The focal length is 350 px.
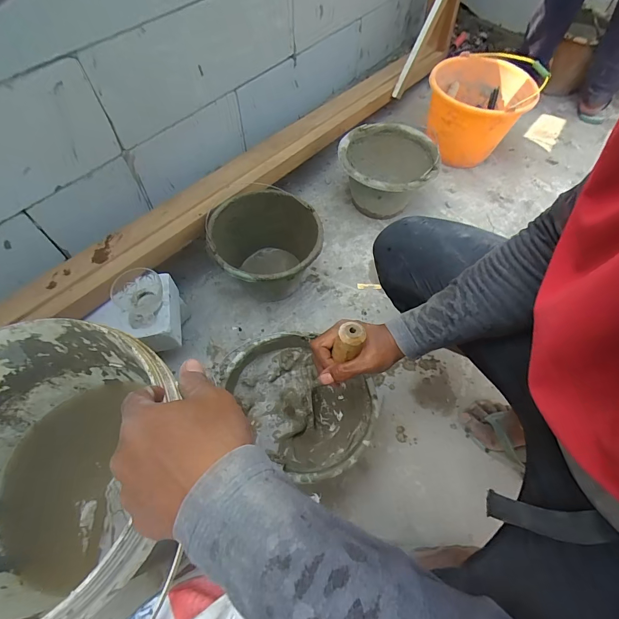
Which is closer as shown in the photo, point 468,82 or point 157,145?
point 157,145

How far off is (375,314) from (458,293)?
0.414 m

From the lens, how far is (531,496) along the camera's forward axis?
13.17 inches

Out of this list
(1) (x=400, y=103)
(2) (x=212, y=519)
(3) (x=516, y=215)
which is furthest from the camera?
(1) (x=400, y=103)

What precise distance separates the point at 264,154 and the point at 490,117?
0.629 metres

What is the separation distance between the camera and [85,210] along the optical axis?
0.832 m

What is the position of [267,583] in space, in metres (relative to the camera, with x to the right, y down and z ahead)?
(-0.020, 0.129, 0.163)

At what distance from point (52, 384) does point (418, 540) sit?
644 mm

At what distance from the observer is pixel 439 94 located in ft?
3.189

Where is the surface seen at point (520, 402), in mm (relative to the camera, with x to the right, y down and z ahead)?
(262, 116, 430)

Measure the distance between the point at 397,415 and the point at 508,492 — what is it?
0.237 m

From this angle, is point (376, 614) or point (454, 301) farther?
point (454, 301)

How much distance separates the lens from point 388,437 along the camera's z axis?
0.701m

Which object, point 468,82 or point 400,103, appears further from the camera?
point 400,103

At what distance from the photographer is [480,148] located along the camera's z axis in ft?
3.452

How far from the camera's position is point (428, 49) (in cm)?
129.1

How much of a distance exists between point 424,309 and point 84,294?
60.6 cm

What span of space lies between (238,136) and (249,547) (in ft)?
3.800

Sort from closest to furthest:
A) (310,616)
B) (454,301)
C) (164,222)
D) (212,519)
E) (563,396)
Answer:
1. (310,616)
2. (212,519)
3. (563,396)
4. (454,301)
5. (164,222)

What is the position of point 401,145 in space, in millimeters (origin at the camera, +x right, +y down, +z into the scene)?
(247, -441, 931)

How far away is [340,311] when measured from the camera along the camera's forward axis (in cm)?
84.2

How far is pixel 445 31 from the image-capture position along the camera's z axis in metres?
1.271

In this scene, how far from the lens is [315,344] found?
1.495ft
